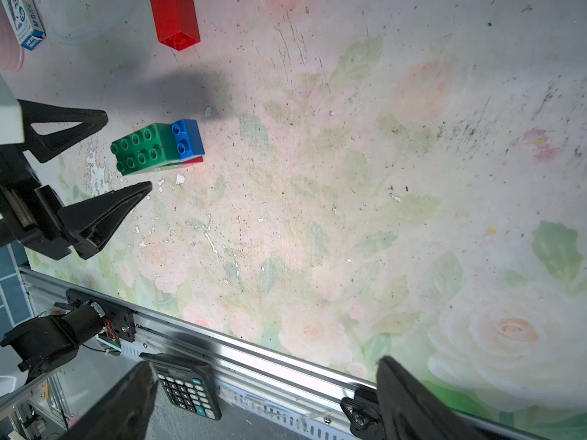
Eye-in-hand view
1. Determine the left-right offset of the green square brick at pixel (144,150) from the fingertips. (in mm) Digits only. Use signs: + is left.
111
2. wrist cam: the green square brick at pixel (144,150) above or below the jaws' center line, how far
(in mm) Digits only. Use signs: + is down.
-44
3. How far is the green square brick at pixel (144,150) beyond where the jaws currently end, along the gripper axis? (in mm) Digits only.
177
